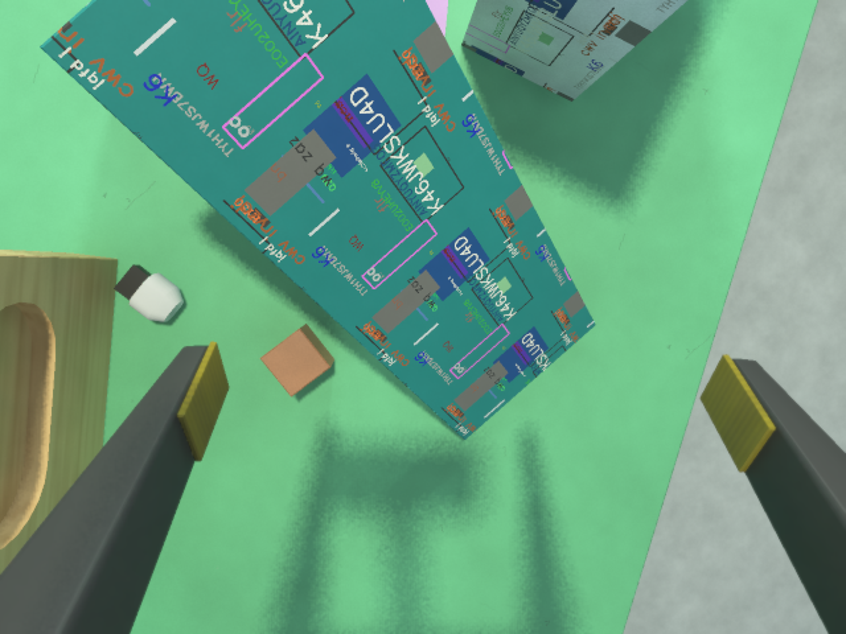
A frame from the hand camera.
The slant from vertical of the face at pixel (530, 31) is 0 deg.
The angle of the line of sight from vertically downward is 7 deg.
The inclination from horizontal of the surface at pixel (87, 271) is 90 deg.
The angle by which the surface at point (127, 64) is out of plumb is 56 deg.
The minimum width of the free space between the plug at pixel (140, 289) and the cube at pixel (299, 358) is 0.047 meters.
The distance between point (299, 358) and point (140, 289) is 0.081 meters.
